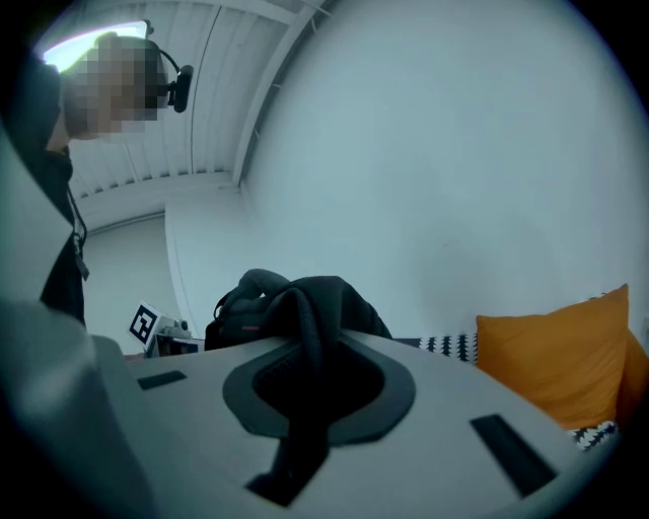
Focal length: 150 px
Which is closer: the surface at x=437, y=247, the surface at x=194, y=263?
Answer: the surface at x=437, y=247
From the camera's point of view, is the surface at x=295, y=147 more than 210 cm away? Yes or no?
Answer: no
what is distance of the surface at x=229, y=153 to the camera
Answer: 134.3 cm
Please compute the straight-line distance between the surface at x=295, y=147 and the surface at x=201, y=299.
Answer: 145.7 cm
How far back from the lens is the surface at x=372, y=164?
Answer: 54.3 cm
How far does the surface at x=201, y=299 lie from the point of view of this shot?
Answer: 113.1 cm
